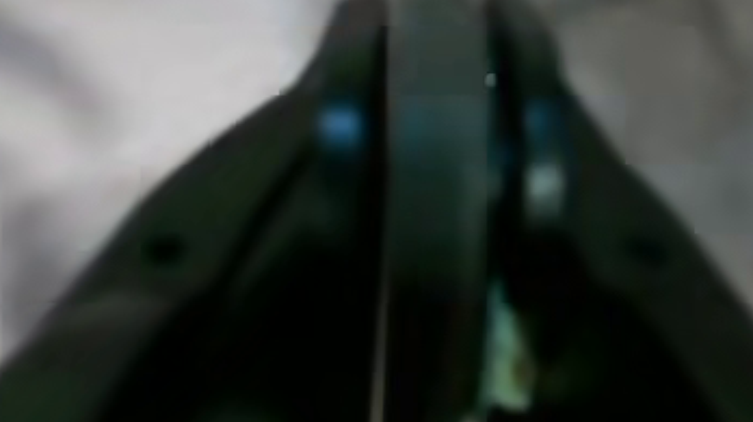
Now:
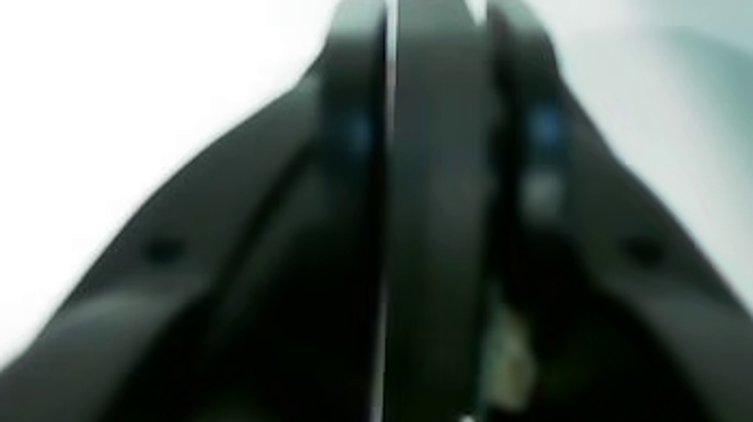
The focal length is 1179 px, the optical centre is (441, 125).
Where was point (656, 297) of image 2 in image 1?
on the gripper
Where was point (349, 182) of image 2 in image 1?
on the gripper
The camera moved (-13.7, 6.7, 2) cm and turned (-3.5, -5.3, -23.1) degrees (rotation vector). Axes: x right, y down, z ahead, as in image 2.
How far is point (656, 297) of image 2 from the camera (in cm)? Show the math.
Match in image 1: it moves with the camera, so can't triangulate
Depth ≈ 8.2 cm
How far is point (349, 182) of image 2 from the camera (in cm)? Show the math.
Match in image 1: it moves with the camera, so can't triangulate
Depth ≈ 9.7 cm
